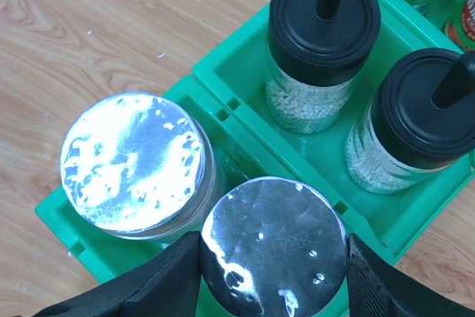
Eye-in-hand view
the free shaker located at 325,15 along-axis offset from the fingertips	11.6 centimeters.
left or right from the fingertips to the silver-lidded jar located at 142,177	Left.
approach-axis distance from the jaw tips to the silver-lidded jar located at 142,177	1.4 centimeters.
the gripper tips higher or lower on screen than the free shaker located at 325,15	Lower.
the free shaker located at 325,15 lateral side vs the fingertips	Right.
